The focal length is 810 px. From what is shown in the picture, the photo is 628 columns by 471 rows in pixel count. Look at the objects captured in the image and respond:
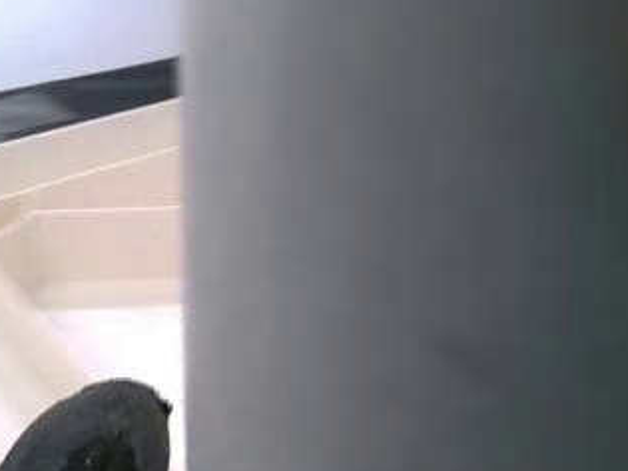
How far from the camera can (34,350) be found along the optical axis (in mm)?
263

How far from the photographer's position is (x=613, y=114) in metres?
0.09

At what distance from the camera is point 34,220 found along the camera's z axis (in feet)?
1.08

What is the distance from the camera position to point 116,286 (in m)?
0.32

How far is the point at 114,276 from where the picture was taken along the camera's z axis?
0.33 m

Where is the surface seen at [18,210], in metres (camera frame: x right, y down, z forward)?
(-0.130, -0.011, 0.349)

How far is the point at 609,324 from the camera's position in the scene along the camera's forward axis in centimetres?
7.0

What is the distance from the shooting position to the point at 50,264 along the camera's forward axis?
0.32 metres

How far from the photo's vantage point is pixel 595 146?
70mm

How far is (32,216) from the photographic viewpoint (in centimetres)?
33.4
